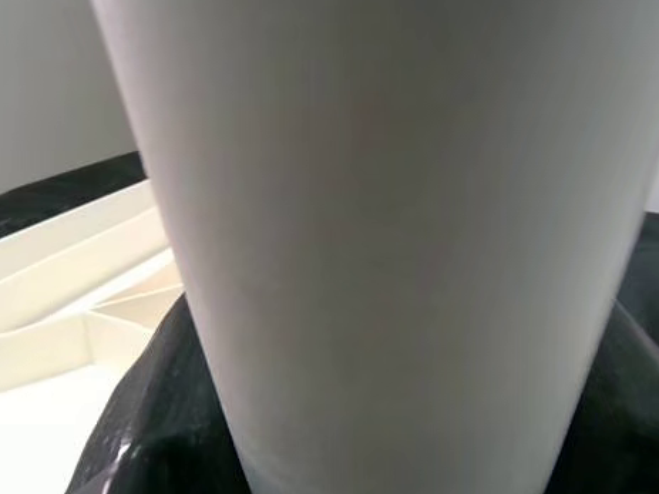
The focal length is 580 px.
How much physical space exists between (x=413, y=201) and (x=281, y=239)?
0.039 feet

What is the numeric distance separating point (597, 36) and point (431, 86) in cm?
1.3

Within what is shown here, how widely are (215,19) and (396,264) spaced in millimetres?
25

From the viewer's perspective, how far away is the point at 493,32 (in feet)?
0.129

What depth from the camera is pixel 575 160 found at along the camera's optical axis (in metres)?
0.047

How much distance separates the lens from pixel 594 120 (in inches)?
1.78

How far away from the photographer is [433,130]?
0.142ft

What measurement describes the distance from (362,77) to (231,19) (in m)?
0.010

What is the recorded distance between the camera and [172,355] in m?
0.067

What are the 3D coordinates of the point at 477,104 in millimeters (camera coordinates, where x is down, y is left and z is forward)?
(-11, -11, 42)

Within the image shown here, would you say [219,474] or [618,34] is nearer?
[618,34]

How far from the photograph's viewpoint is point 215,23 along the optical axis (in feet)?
0.136

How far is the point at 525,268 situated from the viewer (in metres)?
0.052

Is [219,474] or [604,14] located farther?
[219,474]

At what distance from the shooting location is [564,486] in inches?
2.46

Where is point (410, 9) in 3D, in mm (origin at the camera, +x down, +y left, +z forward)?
(-16, -6, 39)

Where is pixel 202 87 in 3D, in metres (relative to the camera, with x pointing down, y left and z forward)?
(-0.013, 0.010, 0.045)

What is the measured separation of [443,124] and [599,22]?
0.043 feet

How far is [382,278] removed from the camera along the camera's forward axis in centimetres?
5.1
